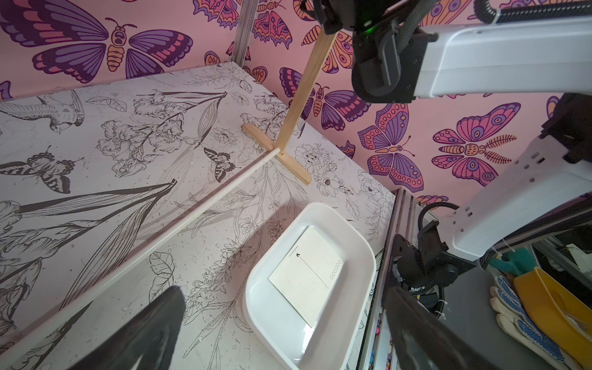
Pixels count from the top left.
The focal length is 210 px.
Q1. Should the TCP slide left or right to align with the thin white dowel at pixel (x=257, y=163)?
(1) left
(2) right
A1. 1

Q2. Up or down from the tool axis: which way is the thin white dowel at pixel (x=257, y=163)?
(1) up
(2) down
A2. 2

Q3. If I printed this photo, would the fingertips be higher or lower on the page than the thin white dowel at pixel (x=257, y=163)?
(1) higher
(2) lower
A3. 2

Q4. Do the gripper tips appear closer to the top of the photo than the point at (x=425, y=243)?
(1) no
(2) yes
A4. 1

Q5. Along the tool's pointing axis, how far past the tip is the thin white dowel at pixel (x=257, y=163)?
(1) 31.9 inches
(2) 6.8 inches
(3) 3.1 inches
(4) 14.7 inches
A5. 4

